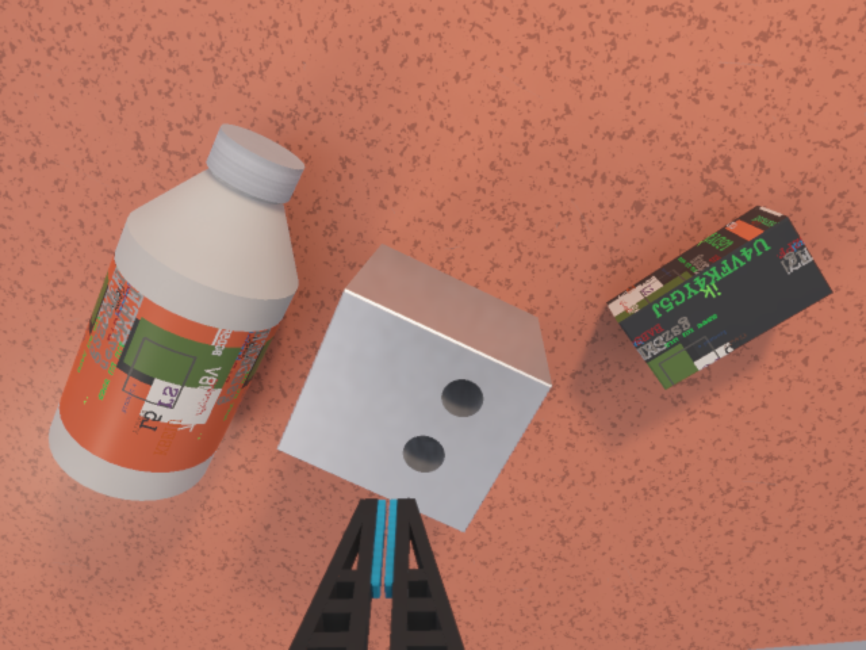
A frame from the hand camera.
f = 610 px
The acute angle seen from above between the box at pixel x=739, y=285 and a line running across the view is 37°.
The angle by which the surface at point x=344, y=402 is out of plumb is 90°.
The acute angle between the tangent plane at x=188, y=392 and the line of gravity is 56°.
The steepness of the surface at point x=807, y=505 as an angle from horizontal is 0°.
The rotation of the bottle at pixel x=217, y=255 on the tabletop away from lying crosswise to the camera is 61°.
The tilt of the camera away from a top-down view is 20°.
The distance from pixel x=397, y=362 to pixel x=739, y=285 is 12.3 centimetres.
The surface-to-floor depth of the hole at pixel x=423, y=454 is 2.0 centimetres.
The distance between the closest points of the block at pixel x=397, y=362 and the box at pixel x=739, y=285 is 2.8 centimetres.
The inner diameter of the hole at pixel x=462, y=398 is 1.3 centimetres.
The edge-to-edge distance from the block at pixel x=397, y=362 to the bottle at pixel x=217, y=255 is 2.0 centimetres.
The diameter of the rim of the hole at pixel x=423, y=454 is 1.4 centimetres.
